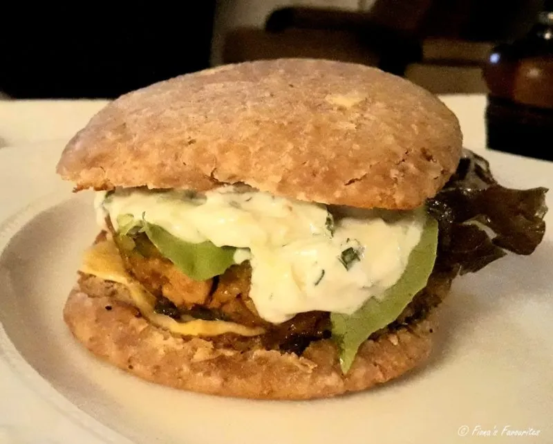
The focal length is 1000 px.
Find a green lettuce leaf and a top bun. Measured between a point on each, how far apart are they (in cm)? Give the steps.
Green lettuce leaf: pixel (388, 301), depth ≈ 27.6 cm
Top bun: pixel (276, 136), depth ≈ 26.0 cm
Gap in the image plane ≈ 5.4 cm
Depth gap = 27.6 − 26.0 = 1.6 cm
Total distance = √(gap in the image plane² + depth gap²) = √(5.4² + 1.6²) = 5.6 cm
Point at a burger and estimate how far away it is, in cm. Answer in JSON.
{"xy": [281, 228], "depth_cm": 26.2}
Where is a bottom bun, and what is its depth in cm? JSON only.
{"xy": [227, 364], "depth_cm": 26.9}
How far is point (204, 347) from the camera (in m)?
0.27
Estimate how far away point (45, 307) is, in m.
0.31
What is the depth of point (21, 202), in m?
0.36
